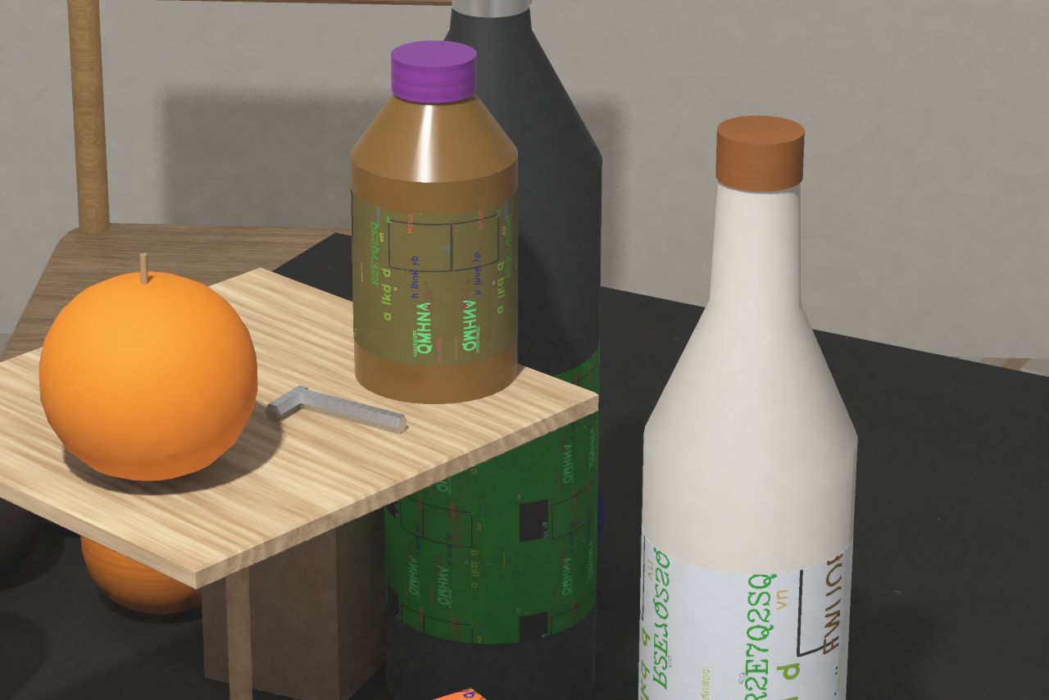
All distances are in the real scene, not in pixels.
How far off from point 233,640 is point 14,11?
2724mm

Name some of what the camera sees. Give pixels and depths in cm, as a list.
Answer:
- bottle (749, 462): 115.1 cm

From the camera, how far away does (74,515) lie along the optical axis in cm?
110.3

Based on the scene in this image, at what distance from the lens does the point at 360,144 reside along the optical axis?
46.18 inches

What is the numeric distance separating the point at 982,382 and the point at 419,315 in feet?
1.93

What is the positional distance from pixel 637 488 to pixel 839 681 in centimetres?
38.2

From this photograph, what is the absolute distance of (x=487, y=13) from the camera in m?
1.28

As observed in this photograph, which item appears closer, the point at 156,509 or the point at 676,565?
the point at 156,509

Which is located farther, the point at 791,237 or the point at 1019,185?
the point at 1019,185

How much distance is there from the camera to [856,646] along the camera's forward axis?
4.704ft

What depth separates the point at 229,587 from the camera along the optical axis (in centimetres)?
121.1

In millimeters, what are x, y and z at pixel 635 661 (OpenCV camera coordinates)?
(47, 133, 1420)

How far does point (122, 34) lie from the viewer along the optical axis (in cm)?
385.7

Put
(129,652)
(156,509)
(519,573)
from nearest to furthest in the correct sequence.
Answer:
1. (156,509)
2. (519,573)
3. (129,652)

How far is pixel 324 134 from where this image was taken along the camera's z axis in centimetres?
389.2

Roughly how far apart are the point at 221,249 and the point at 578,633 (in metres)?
1.68

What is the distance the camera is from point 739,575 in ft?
3.83

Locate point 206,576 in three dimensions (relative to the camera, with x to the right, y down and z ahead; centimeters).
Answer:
(-10.2, 7.3, 106.9)
